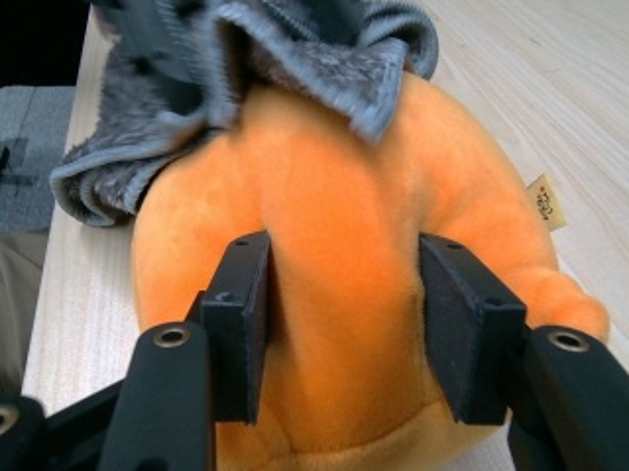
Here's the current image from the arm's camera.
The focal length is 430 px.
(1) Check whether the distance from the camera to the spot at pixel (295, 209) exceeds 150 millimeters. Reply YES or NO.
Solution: NO
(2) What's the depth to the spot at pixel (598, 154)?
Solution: 248 millimeters
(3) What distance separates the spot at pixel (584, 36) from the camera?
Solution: 346 millimeters
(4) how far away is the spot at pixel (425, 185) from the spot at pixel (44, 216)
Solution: 1232 millimeters
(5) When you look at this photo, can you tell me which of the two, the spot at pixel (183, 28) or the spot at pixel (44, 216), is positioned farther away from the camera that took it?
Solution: The spot at pixel (44, 216)
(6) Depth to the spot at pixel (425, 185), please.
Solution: 106 millimeters
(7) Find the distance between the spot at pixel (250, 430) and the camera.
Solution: 88 millimeters
